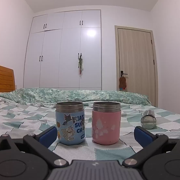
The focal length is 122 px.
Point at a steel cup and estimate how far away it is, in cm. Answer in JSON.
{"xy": [148, 119], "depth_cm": 43.4}
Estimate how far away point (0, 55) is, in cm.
147.8
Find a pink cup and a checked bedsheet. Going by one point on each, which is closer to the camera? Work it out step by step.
Pink cup: at (106, 123), depth: about 30.7 cm
Checked bedsheet: at (109, 153), depth: about 24.3 cm
Depths: 24.3 < 30.7
Closer: checked bedsheet
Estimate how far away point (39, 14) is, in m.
2.29
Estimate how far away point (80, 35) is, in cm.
232.0
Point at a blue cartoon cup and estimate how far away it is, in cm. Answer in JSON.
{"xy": [70, 123], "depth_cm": 29.7}
